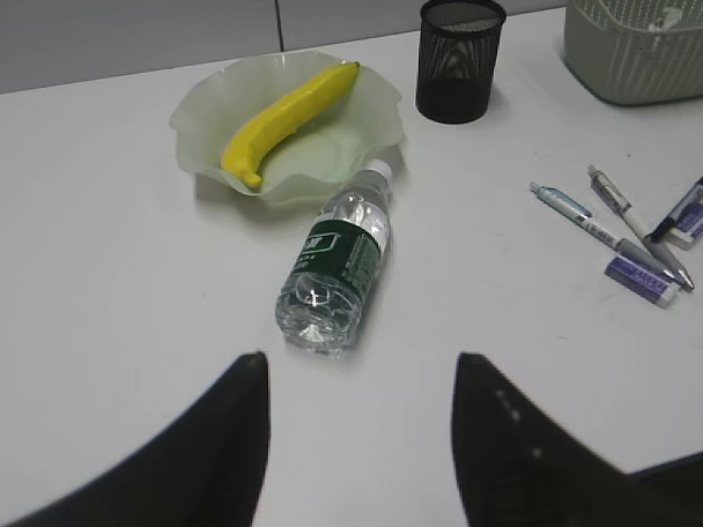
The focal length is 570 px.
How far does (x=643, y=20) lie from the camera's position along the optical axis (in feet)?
2.203

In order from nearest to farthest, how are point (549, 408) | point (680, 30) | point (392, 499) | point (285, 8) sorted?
point (392, 499), point (549, 408), point (680, 30), point (285, 8)

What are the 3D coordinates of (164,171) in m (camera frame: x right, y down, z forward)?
(-0.182, -0.090, 0.552)

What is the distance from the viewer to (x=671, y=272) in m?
0.447

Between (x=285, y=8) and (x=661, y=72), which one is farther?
(x=285, y=8)

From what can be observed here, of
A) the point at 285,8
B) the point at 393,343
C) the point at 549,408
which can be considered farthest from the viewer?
the point at 285,8

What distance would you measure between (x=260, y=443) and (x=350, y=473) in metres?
0.266

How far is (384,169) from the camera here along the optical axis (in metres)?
0.480

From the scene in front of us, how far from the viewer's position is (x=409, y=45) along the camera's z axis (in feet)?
2.295

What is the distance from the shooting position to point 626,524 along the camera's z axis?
0.065 meters

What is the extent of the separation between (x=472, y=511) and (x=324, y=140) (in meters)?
0.499

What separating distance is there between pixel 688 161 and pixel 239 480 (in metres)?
0.572

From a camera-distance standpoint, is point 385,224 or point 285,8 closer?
point 385,224

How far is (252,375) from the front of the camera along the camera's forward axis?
0.106 metres

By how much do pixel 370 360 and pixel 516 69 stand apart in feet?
1.376

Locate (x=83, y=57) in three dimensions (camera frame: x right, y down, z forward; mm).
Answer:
(-305, -235, 642)

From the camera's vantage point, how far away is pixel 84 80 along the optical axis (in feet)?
2.173

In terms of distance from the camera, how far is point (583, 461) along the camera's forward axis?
0.080m

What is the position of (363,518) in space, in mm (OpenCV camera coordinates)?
(7, 149, 342)

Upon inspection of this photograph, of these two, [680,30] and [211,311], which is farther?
[680,30]

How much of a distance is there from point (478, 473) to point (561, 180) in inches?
18.62

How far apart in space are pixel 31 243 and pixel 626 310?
1.603 feet

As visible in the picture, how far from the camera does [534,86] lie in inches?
24.83
